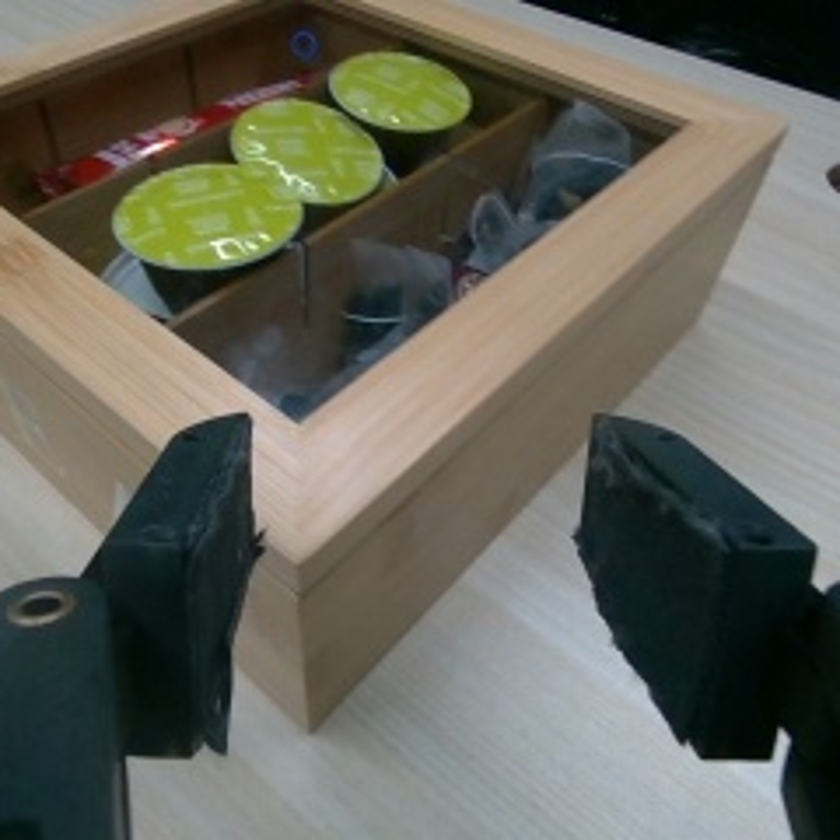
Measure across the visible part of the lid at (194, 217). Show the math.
Physical span ≈ 5.2 cm
Opposite edges: (113, 217), (299, 217)
Span in pixels = 299 - 113 = 186 px
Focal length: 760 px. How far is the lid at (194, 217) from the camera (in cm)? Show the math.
Depth = focal length * physical span / span in pixels = 760 * 5.2 / 186 = 21.2 cm
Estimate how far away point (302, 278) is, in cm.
22.6
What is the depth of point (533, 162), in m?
0.267
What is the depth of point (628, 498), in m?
0.085
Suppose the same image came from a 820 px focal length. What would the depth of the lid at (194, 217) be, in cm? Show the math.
Depth = focal length * physical span / span in pixels = 820 * 5.2 / 186 = 22.9 cm
